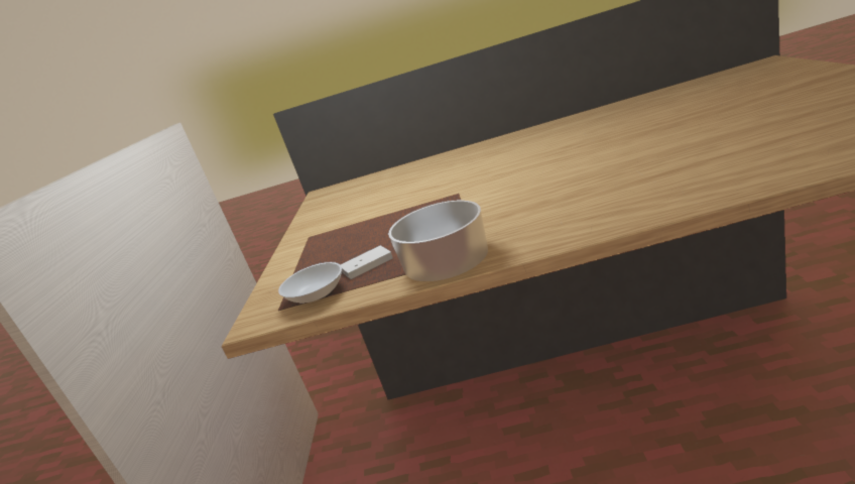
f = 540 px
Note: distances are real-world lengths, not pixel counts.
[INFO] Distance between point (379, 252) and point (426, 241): 19.0 cm
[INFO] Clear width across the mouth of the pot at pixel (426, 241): 14.9 cm
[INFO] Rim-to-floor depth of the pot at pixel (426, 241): 6.9 cm
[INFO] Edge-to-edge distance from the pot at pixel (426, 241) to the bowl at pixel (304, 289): 10.1 cm
